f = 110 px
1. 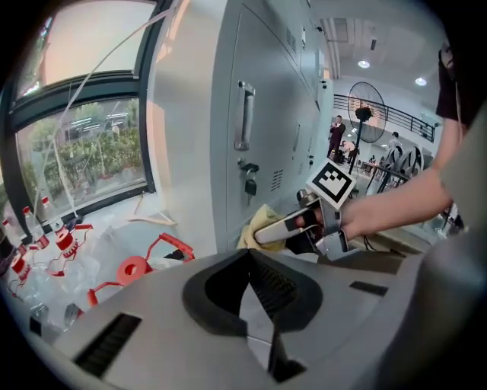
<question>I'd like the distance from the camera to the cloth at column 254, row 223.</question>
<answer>203 mm from the camera.</answer>
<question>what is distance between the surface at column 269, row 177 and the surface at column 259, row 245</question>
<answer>It comes to 179 mm.</answer>
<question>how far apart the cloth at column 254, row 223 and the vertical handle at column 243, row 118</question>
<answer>About 183 mm, straight-line.</answer>
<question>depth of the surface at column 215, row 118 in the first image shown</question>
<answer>I'd estimate 134 mm.</answer>
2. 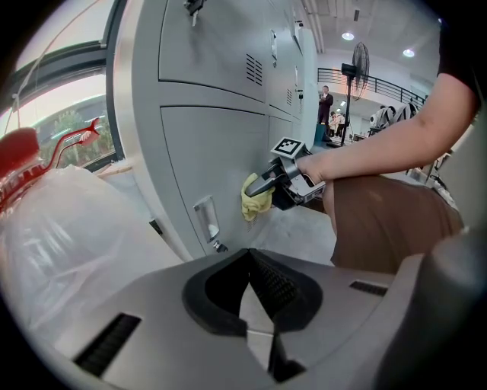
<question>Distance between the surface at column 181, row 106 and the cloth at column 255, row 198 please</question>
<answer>About 232 mm apart.</answer>
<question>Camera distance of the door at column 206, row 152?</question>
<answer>The camera is 173 mm from the door at column 206, row 152.</answer>
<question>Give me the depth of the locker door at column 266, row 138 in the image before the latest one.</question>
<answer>Around 237 mm.</answer>
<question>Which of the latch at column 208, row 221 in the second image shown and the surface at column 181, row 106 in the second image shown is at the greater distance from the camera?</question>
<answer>The latch at column 208, row 221 in the second image shown is deeper.</answer>
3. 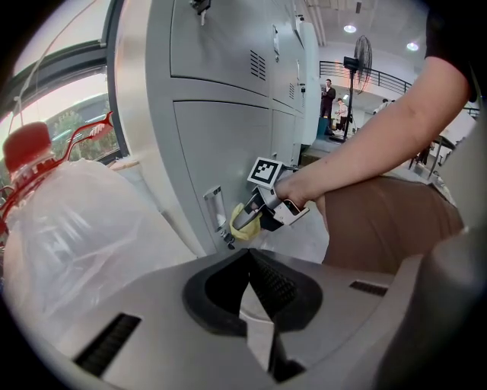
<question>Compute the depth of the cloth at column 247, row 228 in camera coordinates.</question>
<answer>The camera is 281 mm from the cloth at column 247, row 228.</answer>
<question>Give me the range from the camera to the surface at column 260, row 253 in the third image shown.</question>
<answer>91 mm.</answer>
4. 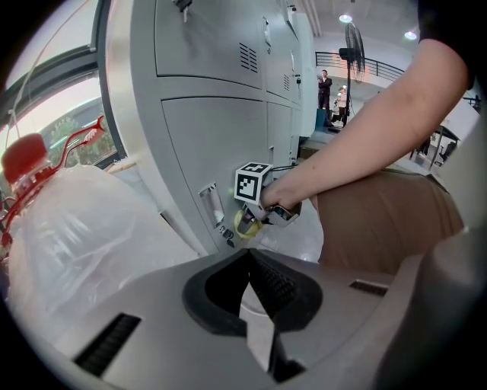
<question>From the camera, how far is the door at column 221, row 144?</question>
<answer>I'd estimate 206 mm.</answer>
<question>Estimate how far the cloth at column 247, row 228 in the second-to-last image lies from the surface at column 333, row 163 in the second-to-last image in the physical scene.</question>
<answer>~238 mm</answer>
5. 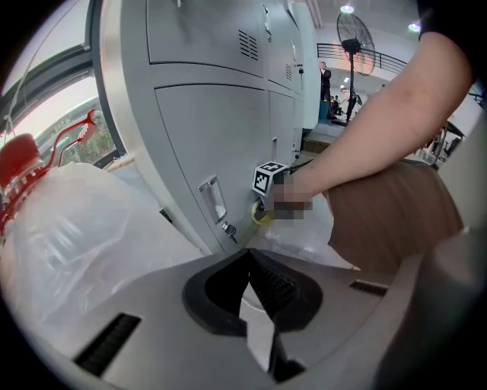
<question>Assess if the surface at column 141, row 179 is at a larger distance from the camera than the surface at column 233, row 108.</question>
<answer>yep</answer>
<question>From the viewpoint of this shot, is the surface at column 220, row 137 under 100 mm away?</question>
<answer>nope</answer>
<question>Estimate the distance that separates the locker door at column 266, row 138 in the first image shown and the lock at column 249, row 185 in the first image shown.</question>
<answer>That's roughly 125 mm.</answer>
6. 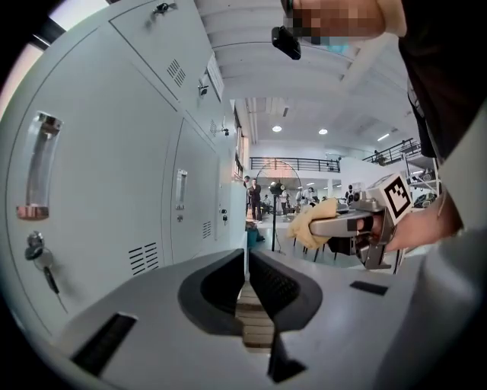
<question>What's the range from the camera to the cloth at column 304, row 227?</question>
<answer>About 172 mm.</answer>
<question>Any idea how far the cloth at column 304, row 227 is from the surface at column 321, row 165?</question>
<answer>3717 mm</answer>
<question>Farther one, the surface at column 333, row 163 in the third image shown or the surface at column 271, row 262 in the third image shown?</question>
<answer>That would be the surface at column 333, row 163 in the third image shown.</answer>
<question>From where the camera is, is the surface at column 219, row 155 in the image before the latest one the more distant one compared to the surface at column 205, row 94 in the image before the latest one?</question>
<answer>yep</answer>
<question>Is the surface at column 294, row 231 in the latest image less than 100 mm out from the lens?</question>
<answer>nope</answer>
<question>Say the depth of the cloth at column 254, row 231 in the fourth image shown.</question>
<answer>That's 333 mm.</answer>
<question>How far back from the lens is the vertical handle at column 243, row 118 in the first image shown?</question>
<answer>The camera is 171 mm from the vertical handle at column 243, row 118 in the first image shown.</answer>
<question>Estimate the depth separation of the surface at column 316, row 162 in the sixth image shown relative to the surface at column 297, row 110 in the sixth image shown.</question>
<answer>By about 812 mm.</answer>
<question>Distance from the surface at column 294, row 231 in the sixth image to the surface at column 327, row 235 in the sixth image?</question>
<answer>Looks like 54 mm.</answer>
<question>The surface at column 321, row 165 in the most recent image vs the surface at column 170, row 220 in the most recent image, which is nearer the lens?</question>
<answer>The surface at column 170, row 220 in the most recent image is nearer the lens.</answer>
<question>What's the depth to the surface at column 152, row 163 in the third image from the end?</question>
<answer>Its depth is about 129 mm.</answer>
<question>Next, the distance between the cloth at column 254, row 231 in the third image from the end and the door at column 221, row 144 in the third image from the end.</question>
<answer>Close to 254 mm.</answer>
